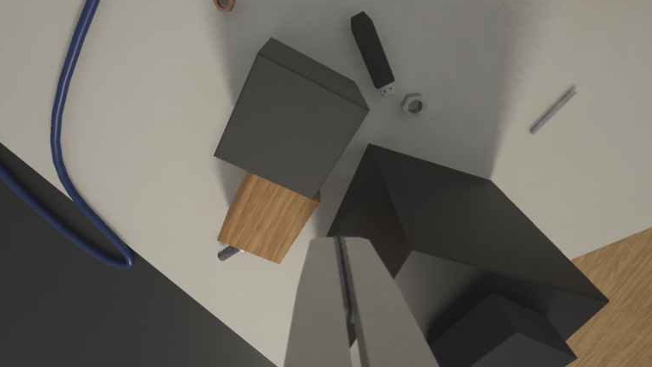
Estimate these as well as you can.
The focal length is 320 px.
distance, fingertips to the nut at pixel (419, 109) ... 134 mm
the cube at pixel (292, 119) lateral side vs the fingertips ... Left
wrist-cam fingertip alignment to the box at pixel (456, 245) ... 54 mm to the right; 34 mm down
the nut at pixel (217, 1) left-right relation to gripper ... Left
vertical error from the gripper axis to the plug, wrist view ... 28 mm up
EE-frame vertical error the nut at pixel (217, 1) ... 53 mm up
